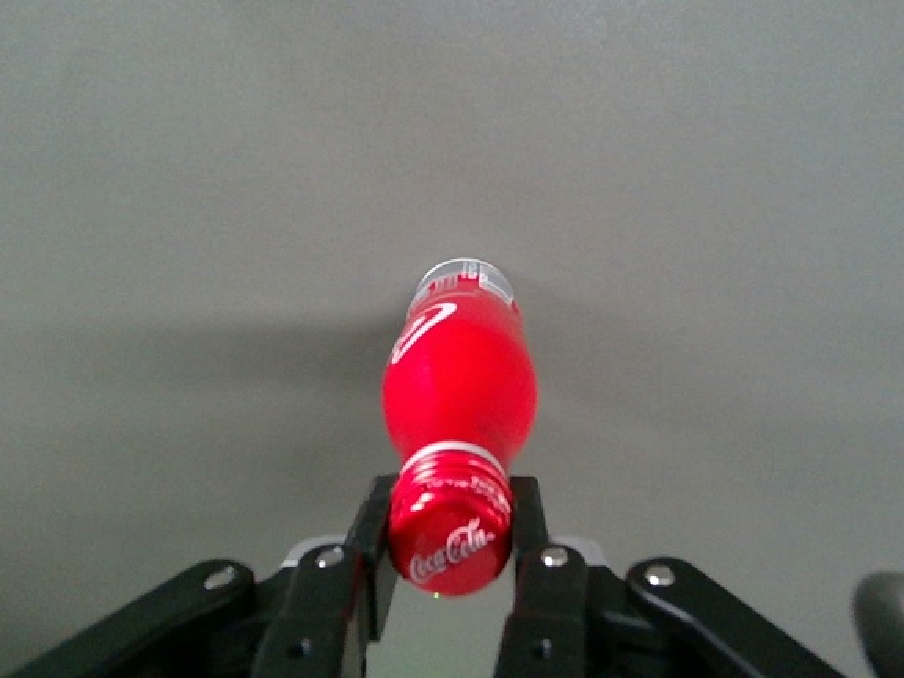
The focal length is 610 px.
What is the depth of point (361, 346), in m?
0.302
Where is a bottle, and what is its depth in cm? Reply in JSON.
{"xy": [459, 386], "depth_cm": 16.5}
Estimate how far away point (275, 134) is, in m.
0.274
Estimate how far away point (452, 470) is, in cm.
13.1
